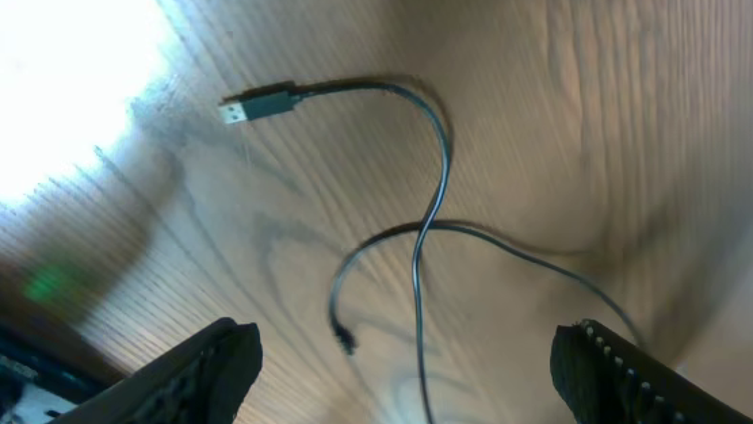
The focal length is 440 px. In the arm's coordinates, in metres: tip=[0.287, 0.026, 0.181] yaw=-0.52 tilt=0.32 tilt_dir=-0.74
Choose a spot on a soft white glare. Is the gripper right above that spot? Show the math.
Soft white glare: at (68, 58)
Where the gripper would land: (308, 87)
Error right in the image ~ -0.114 m
Error up in the image ~ 0.024 m
Image right, in the arm's axes = (cos(yaw), sin(yaw)) = (cos(-0.52), sin(-0.52)) = (0.868, -0.497)
Image up, in the arm's axes = (-sin(yaw), cos(yaw)) = (0.497, 0.868)
Move = error right * image right + error up * image up = -0.114 * (0.868, -0.497) + 0.024 * (0.497, 0.868) = (-0.087, 0.077) m
Target = tip + move = (0.287, 0.026) + (-0.087, 0.077) = (0.200, 0.103) m
Length of the move = sqrt((-0.087)**2 + 0.077**2) = 0.116 m
Lined up (within 0.02 m)? 0.116 >= 0.02, so no
